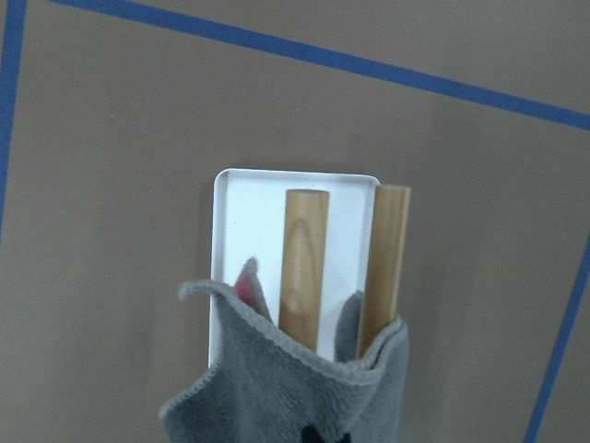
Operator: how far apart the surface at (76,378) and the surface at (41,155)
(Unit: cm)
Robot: The distance is about 14.4 cm.
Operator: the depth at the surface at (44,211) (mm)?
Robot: I'd estimate 257 mm.
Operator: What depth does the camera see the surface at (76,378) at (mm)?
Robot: I'd say 278 mm.
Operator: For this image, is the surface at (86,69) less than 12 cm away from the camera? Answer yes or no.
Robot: no
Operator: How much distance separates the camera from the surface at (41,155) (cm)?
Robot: 25.2 cm or so.
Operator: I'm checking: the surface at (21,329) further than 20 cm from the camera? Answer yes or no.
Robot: yes
